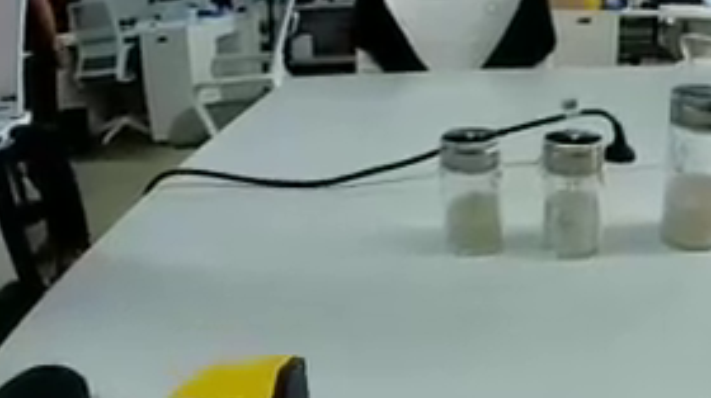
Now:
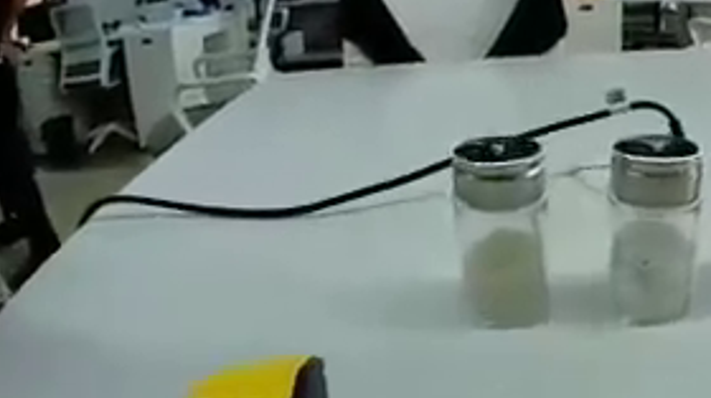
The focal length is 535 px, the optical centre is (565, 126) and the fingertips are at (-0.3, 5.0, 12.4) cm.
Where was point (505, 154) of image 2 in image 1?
[476, 138]
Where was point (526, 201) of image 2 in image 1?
[487, 169]
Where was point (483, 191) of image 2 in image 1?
[459, 160]
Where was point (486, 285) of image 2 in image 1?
[460, 228]
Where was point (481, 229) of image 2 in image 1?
[458, 190]
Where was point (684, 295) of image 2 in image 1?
[593, 239]
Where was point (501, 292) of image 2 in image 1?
[472, 233]
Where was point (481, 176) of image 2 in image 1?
[458, 151]
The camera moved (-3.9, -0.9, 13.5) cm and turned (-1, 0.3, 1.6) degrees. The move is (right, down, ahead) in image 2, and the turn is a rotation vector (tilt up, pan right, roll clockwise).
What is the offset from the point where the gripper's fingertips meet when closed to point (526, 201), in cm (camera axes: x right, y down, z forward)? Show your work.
In image 1: (487, 169)
Lens distortion: small
Corrected for the turn = (487, 169) rotated by (1, -0.3, -1.6) degrees = (485, 162)
Parallax in x = 485 - 526 = -41 px
Pixels from centre = 485 - 565 = -80 px
Depth = (focal length * move right - pixels from centre * move ahead) / parallax = (535 * (-3.9) - (-80) * 13.5) / (-41) = (-2086.5 - (-1080)) / (-41) = -1006.5 / (-41) = 24.5 cm
Right of the camera = (x - centre x) * depth / focal length = (526 - 565) * 24.5 / 535 = -1.8 cm
Down from the camera = (y - centre y) * depth / focal length = (201 - 126) * 24.5 / 535 = 3.4 cm
From the fingertips = (right, down, depth) - fingertips = (-1.8, 3.4, 24.5) - (-0.3, 5.0, 12.4) = (-1.5, -1.6, 12.1) cm
Between the fingers? no
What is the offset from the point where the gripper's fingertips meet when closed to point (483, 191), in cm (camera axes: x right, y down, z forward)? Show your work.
In image 1: (459, 160)
Lens distortion: small
Corrected for the turn = (459, 160) rotated by (1, -0.3, -1.6) degrees = (457, 154)
Parallax in y = 154 - 191 = -37 px
Pixels from centre = 154 - 126 = 28 px
Depth = (focal length * move down - pixels from centre * move ahead) / parallax = (535 * (-0.9) - 28 * 13.5) / (-37) = (-481.5 - 378) / (-37) = -859.5 / (-37) = 23.2 cm
Right of the camera = (x - centre x) * depth / focal length = (483 - 565) * 23.2 / 535 = -3.6 cm
Down from the camera = (y - centre y) * depth / focal length = (191 - 126) * 23.2 / 535 = 2.8 cm
From the fingertips = (right, down, depth) - fingertips = (-3.6, 2.8, 23.2) - (-0.3, 5.0, 12.4) = (-3.3, -2.2, 10.8) cm
Between the fingers? no
